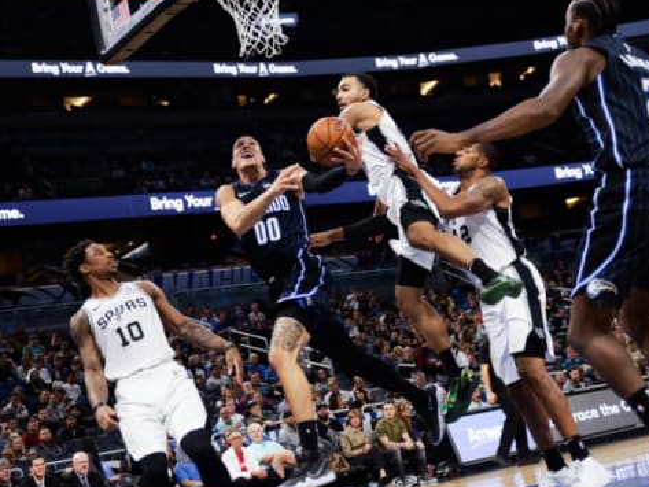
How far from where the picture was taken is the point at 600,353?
15.0 feet

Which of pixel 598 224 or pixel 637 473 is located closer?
pixel 598 224

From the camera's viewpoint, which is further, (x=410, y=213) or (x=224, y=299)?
(x=224, y=299)

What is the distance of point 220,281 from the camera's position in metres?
25.3

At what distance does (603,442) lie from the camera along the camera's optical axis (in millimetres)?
14065

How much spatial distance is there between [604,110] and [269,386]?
12648 millimetres

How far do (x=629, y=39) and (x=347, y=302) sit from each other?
56.2ft

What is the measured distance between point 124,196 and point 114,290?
67.5 feet

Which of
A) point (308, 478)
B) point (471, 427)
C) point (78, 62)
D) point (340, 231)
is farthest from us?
point (78, 62)

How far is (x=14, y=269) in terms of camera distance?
30679mm

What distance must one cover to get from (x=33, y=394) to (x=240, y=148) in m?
10.9

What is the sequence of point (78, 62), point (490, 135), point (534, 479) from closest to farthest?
point (490, 135)
point (534, 479)
point (78, 62)

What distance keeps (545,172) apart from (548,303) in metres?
10.8

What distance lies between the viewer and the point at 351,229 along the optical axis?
23.6ft

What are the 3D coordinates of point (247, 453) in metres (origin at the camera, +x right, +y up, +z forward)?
(-0.95, -2.59, 11.74)

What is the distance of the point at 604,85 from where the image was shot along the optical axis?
15.1 ft

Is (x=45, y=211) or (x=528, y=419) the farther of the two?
(x=45, y=211)

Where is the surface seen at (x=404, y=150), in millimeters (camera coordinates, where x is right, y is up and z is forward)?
(506, 593, 6067)

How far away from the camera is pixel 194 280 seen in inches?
978

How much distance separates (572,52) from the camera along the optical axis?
462cm

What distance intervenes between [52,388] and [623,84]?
43.5 feet

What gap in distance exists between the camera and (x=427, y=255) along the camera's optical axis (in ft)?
21.8

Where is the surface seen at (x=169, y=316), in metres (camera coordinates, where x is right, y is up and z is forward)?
(-1.13, -0.53, 6.94)
